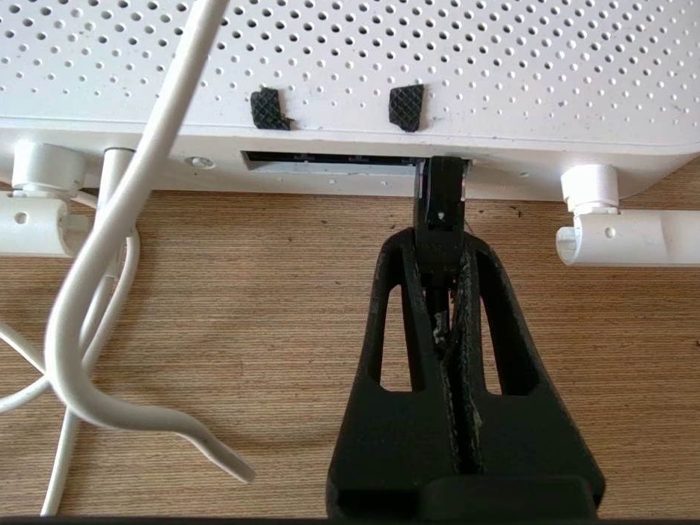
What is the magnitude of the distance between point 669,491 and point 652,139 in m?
0.10

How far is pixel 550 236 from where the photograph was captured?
0.467 feet

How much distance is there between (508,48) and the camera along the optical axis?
112 mm

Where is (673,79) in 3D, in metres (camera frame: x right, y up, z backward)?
(0.079, 0.044, -0.110)

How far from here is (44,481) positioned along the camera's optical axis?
126mm

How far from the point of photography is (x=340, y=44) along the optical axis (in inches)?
4.37

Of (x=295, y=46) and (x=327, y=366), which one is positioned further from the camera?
(x=327, y=366)

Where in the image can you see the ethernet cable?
[170, 101]

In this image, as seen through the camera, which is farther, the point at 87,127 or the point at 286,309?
the point at 286,309

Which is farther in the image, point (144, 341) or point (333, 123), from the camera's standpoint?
point (144, 341)

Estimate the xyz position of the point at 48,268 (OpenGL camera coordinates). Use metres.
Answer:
(-0.082, -0.002, -0.140)

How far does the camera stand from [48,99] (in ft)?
0.36

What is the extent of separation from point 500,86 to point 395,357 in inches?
2.93

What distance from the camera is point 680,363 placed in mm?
132

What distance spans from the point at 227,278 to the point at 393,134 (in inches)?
2.46

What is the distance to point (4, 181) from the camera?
0.477 feet

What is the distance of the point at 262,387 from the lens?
131 millimetres

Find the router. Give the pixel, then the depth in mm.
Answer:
[332,58], 110 mm

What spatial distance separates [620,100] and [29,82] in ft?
0.43
